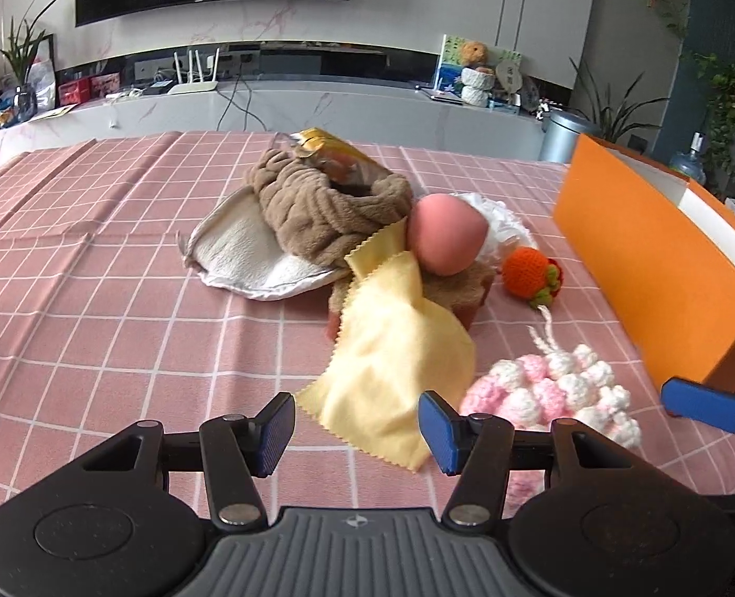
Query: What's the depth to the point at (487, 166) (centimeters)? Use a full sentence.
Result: The distance from the camera to the point at (487, 166) is 56.1 centimeters.
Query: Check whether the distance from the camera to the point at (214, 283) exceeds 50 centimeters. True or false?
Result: False
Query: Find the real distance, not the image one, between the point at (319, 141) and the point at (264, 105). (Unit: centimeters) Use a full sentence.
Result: In the real scene, the point at (319, 141) and the point at (264, 105) are separated by 123.6 centimeters, point to point.
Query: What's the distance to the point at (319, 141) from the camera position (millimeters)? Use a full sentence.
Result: Seen from the camera, the point at (319, 141) lies at a depth of 341 millimeters.
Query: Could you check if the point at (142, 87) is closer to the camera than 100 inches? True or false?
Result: True
